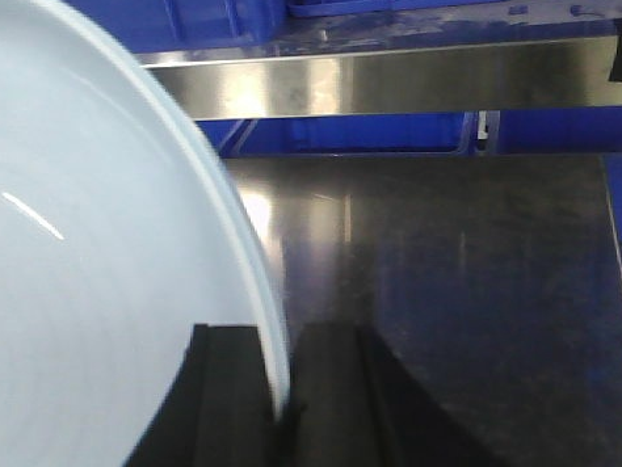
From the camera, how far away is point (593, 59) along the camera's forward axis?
50.1cm

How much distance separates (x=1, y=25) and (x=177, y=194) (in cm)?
5.4

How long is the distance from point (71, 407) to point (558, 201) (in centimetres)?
42.6

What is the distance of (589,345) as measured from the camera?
14.92 inches

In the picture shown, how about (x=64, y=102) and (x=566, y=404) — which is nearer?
(x=64, y=102)

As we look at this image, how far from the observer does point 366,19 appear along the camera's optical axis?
2.183 feet

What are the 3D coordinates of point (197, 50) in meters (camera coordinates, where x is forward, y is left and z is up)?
(0.647, 0.115, 0.187)

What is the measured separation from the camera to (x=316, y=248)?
0.502 m

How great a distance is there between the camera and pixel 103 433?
0.512 ft

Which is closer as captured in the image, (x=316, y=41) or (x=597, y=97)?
(x=597, y=97)

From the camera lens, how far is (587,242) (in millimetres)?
456

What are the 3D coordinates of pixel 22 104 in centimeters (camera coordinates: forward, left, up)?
(14.7, 6.7, 3.0)

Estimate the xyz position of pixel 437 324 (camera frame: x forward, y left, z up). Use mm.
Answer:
(412, -79, -56)

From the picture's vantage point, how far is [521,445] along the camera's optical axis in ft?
1.112

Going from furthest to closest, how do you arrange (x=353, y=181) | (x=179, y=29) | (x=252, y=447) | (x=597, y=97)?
(x=179, y=29) → (x=353, y=181) → (x=597, y=97) → (x=252, y=447)

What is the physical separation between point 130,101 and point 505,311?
12.99 inches

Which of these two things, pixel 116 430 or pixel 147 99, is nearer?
pixel 147 99

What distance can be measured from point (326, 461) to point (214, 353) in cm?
2.8

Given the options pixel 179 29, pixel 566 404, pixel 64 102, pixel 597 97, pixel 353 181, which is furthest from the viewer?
pixel 179 29

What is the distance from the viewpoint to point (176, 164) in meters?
0.133

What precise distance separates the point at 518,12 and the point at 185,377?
0.586 metres

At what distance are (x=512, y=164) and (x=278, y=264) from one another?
8.67 inches

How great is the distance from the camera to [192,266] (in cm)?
14.2
